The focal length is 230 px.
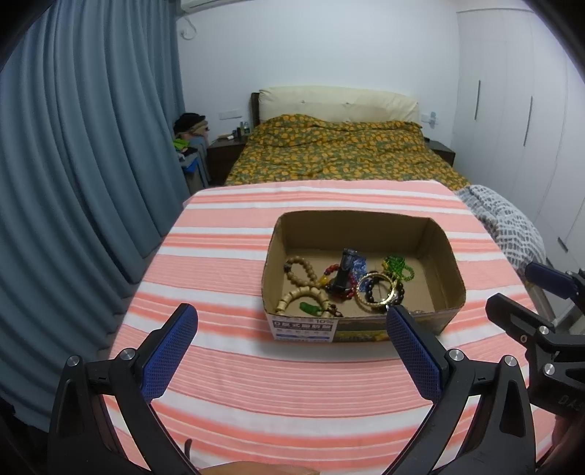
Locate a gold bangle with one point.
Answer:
(377, 288)

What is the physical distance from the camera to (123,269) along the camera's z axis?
1237 millimetres

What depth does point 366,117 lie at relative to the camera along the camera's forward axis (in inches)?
74.76

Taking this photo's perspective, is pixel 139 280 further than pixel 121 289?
Yes

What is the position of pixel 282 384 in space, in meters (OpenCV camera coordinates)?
(-0.011, 0.193, 0.261)

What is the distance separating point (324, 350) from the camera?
0.30 meters

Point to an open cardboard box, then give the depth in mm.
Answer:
[450, 263], 303 mm

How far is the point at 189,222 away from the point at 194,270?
184 mm

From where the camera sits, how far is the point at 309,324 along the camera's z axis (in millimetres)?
268

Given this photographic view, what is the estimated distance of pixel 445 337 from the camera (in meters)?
0.28

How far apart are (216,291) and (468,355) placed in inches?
17.89

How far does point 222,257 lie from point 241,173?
3.550 ft

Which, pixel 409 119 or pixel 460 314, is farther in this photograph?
pixel 409 119

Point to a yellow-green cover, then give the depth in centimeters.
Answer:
(340,153), 164.7 centimeters

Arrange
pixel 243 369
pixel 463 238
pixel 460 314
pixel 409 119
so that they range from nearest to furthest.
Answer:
1. pixel 243 369
2. pixel 460 314
3. pixel 463 238
4. pixel 409 119

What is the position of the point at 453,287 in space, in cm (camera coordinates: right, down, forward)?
(25.9, 7.3, 28.4)

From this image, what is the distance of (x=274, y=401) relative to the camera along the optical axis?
0.795 feet

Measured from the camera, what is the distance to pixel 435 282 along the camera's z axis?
1.124 ft

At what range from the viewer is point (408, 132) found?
1.82m

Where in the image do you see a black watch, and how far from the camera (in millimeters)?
(342, 272), 340 millimeters

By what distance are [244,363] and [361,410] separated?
17.6 centimetres
